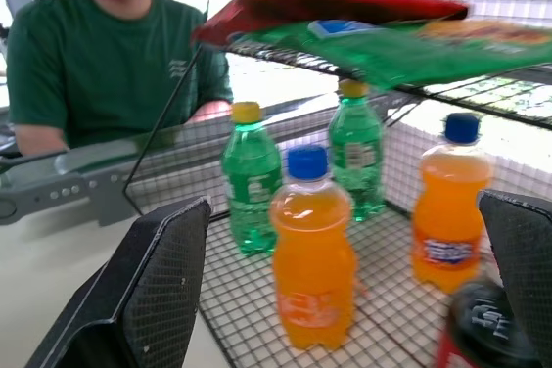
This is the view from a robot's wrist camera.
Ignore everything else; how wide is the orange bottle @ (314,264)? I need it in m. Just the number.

0.052

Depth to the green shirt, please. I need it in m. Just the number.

0.782

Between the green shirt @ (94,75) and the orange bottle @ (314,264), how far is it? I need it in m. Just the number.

0.741

